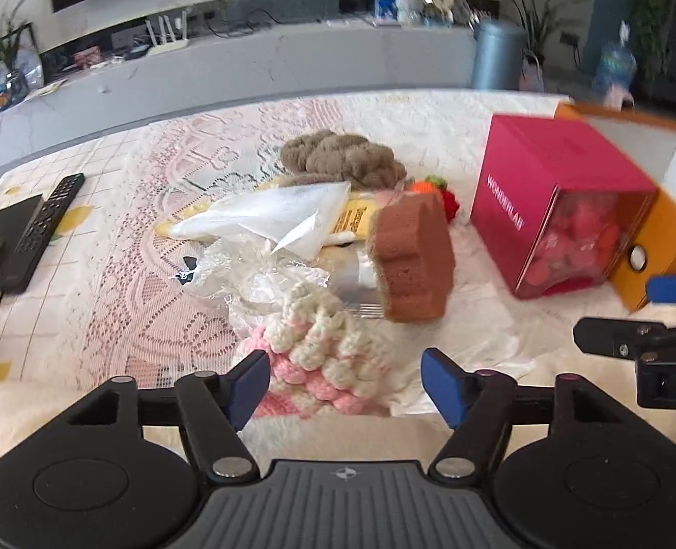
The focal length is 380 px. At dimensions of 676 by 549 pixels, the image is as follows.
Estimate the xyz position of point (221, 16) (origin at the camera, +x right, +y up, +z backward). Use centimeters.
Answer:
(-56.9, 124.1, -146.4)

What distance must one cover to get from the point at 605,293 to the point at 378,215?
243 millimetres

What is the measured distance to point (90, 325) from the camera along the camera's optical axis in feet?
0.929

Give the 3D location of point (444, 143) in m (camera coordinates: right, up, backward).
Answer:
(0.140, 0.173, -0.469)

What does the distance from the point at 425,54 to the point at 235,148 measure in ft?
4.946

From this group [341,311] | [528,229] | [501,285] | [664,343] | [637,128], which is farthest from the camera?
[637,128]

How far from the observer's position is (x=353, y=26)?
1460 millimetres

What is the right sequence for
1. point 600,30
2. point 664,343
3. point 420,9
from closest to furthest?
point 664,343, point 420,9, point 600,30

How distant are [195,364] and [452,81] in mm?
1883

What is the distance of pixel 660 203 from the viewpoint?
0.726 feet

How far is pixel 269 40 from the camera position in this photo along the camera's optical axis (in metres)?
1.403

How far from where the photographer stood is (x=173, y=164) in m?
0.452

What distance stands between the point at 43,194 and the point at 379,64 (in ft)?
5.127

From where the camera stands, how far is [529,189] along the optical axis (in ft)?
0.816

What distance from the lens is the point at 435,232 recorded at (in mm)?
245

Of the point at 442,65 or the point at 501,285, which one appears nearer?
the point at 501,285

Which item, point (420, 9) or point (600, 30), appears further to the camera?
point (600, 30)

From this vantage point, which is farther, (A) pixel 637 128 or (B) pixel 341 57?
(B) pixel 341 57

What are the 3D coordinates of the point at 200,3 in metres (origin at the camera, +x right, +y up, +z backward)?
(-0.661, 1.280, -1.376)

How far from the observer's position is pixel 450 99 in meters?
0.577

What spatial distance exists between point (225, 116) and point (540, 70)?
179.5 cm

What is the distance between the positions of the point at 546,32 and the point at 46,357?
236.3 centimetres

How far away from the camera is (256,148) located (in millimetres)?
461
